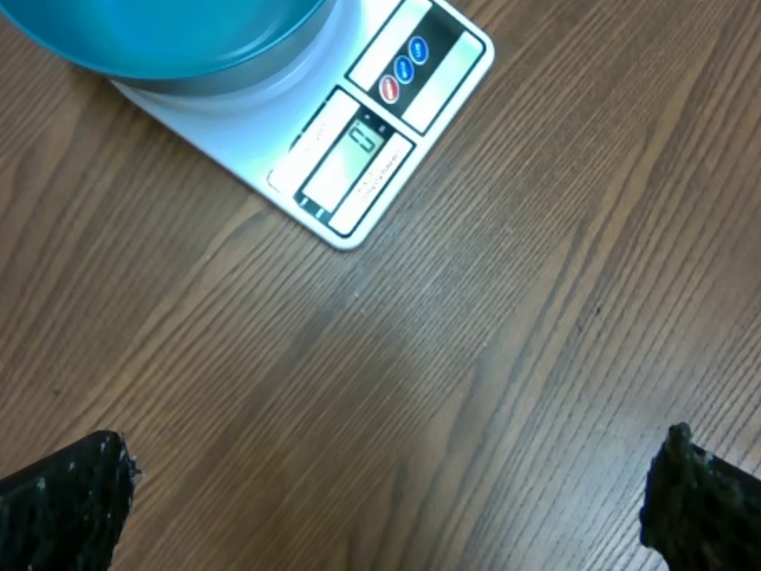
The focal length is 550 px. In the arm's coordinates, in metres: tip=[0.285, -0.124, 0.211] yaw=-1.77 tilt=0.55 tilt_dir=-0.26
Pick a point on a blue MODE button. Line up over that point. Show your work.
Blue MODE button: at (419, 49)
Where the gripper would land: (380, 365)
Error right in the image ≈ 0.019 m
Error up in the image ≈ 0.179 m
Image right, in the arm's axes = (cos(yaw), sin(yaw)) = (cos(-1.77), sin(-1.77)) = (-0.198, -0.980)
Image up, in the arm's axes = (-sin(yaw), cos(yaw)) = (0.980, -0.198)
Move = error right * image right + error up * image up = 0.019 * (-0.198, -0.980) + 0.179 * (0.980, -0.198) = (0.172, -0.054) m
New position = tip + move = (0.285, -0.124) + (0.172, -0.054) = (0.457, -0.178) m
Distance to move = sqrt(0.172^2 + (-0.054)^2) = 0.180 m
Already lined up (within 0.02 m)? 0.180 >= 0.02, so no
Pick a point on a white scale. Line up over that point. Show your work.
White scale: at (326, 133)
Where the gripper would land: (380, 365)
Error right in the image ≈ -0.033 m
Error up in the image ≈ 0.127 m
Image right, in the arm's axes = (cos(yaw), sin(yaw)) = (cos(-1.77), sin(-1.77)) = (-0.198, -0.980)
Image up, in the arm's axes = (-sin(yaw), cos(yaw)) = (0.980, -0.198)
Move = error right * image right + error up * image up = -0.033 * (-0.198, -0.980) + 0.127 * (0.980, -0.198) = (0.131, 0.007) m
New position = tip + move = (0.285, -0.124) + (0.131, 0.007) = (0.416, -0.117) m
Distance to move = sqrt(0.131^2 + 0.007^2) = 0.131 m
Already lined up (within 0.02 m)? 0.131 >= 0.02, so no
